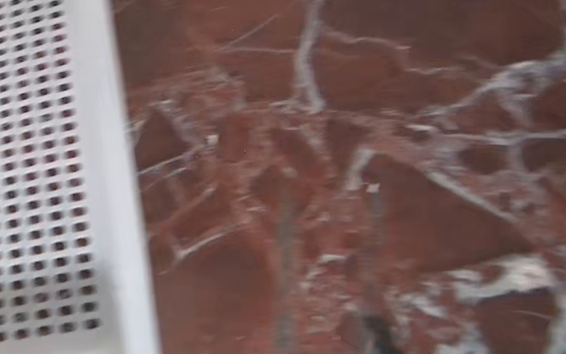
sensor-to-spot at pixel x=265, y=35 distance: 362mm
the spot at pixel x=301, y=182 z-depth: 351mm
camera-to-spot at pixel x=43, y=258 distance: 322mm
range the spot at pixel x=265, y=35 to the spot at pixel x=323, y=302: 166mm
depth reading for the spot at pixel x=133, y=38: 352mm
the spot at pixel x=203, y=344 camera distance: 331mm
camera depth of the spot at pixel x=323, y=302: 343mm
